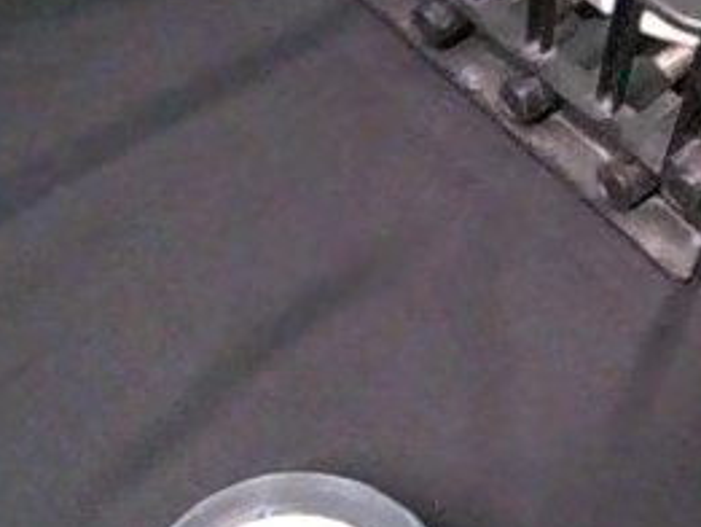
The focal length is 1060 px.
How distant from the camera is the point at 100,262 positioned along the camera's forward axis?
0.791ft

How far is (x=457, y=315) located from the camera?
22.5cm

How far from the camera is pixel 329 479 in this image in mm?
191

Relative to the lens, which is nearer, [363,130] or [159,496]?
[159,496]

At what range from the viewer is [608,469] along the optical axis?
0.20 metres

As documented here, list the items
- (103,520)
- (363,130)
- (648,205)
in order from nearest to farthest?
(103,520), (648,205), (363,130)

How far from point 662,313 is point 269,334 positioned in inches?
3.29

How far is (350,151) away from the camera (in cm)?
25.1

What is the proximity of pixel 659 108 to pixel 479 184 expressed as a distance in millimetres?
45

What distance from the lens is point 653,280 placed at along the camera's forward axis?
225mm

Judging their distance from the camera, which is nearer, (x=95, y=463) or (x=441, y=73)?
(x=95, y=463)

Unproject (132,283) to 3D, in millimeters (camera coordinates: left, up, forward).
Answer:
(47, -5, 237)

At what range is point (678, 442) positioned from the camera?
0.20 meters

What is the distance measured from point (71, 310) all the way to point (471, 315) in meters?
0.09

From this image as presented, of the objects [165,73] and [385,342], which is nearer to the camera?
[385,342]

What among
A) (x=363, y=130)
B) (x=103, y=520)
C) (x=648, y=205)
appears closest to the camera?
(x=103, y=520)

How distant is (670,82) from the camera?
23.7 centimetres

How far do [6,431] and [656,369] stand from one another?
13.4 cm

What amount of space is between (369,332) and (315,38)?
0.09 meters

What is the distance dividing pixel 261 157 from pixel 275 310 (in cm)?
4.2

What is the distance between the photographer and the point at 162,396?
0.728 ft

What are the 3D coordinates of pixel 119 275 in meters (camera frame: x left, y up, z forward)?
(0.050, -0.003, 0.239)

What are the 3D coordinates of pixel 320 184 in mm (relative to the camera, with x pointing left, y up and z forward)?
(6, 18, 247)
